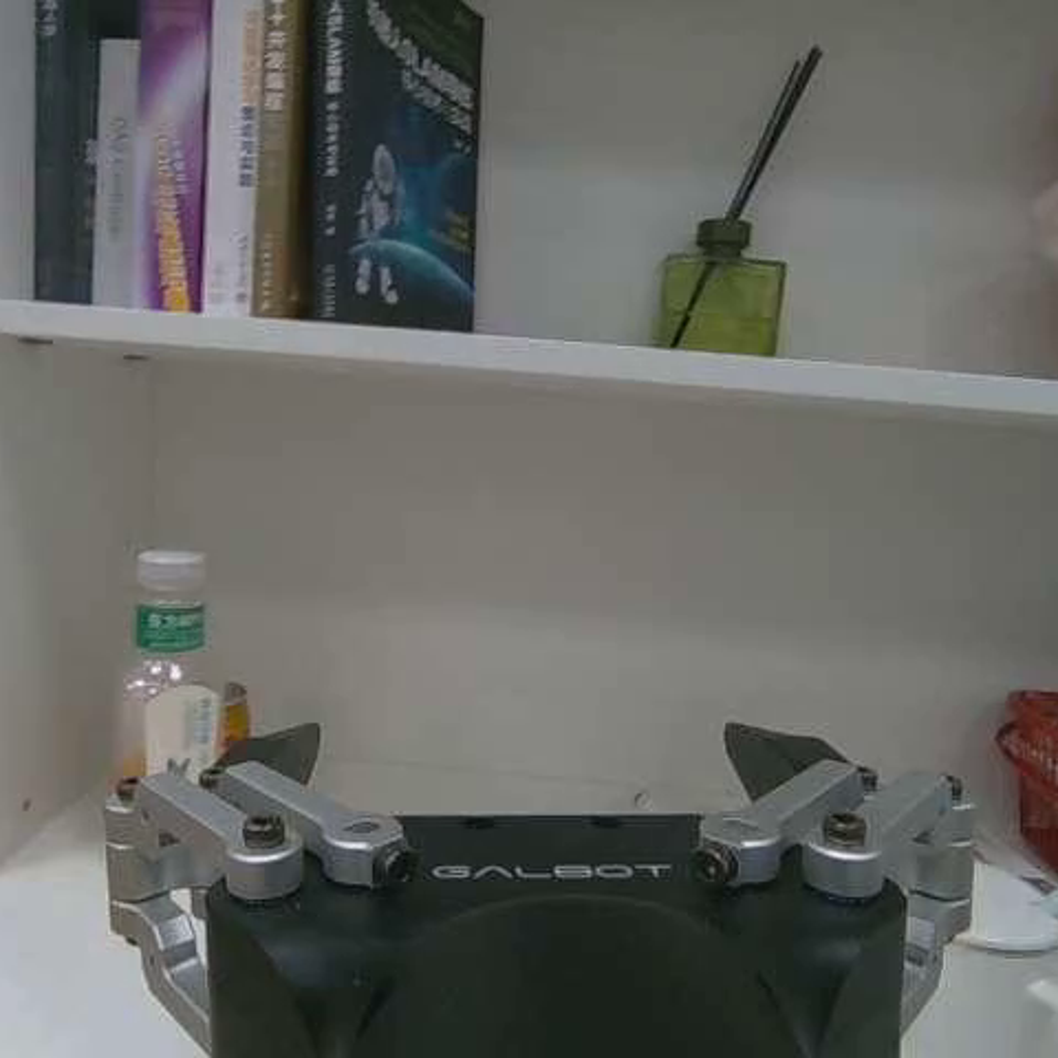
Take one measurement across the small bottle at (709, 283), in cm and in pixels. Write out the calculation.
Real span ≈ 8.7 cm
Opposite edges: (664, 279), (783, 290)
Span in the image = √((783 - 664)² + (290 - 279)²) = 120 px
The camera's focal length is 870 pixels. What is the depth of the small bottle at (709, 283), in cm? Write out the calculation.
Distance = focal length · real span / span in the image = 870 · 8.7 / 120 = 63.1 cm
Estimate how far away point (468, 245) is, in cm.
66.1
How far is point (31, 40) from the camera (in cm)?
49.9
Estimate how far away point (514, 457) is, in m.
0.706
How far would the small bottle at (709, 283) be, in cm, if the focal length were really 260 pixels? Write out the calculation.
Distance = focal length · real span / span in the image = 260 · 8.7 / 120 = 18.9 cm
